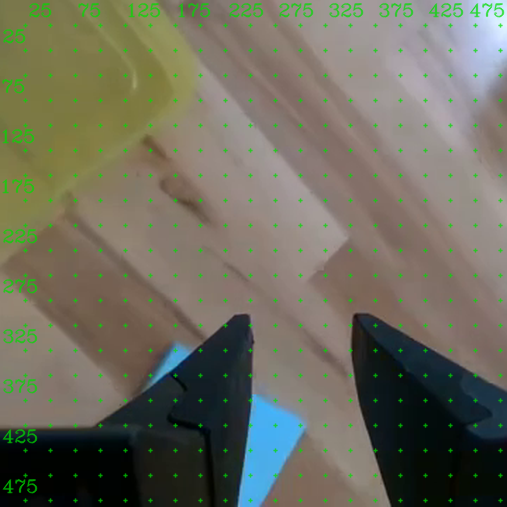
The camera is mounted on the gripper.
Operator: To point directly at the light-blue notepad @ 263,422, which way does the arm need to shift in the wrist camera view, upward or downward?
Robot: Down.
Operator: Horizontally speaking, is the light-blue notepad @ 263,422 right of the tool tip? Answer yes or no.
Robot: No.
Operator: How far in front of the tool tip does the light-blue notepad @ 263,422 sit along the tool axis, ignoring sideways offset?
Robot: 3.2 inches.
